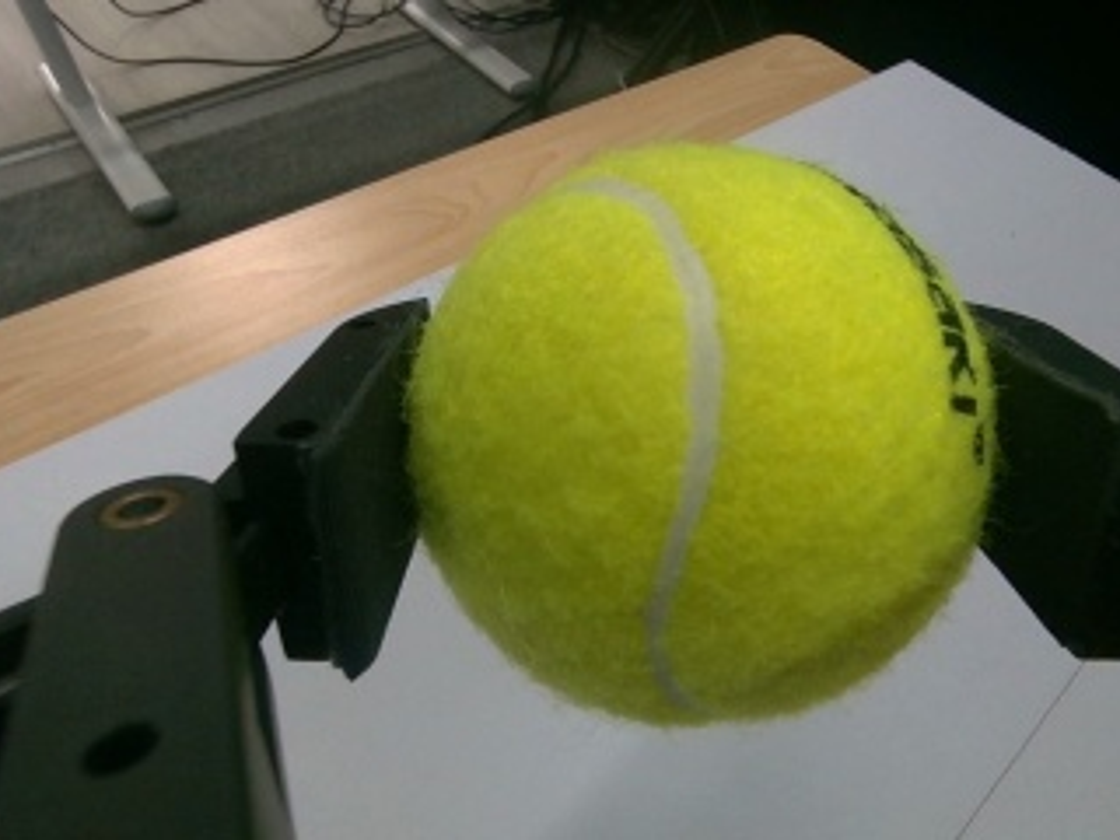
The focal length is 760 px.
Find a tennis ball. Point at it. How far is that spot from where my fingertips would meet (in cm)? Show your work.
Where the fingertips would meet: at (670, 387), depth ≈ 10.8 cm
Tennis ball: at (701, 379), depth ≈ 7.4 cm
Forward = object depth - fingertip depth = 7.4 - 10.8 = -3.4 cm
Right of the fingertips ≈ 0.2 cm
Down from the fingertips ≈ 0.1 cm
Distance = sqrt(forward^2 + right^2 + down^2) = sqrt((-3.4)^2 + 0.2^2 + 0.1^2) = 3.4 cm
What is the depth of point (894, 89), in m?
0.52
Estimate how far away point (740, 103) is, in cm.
52.3
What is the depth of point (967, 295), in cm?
39.2
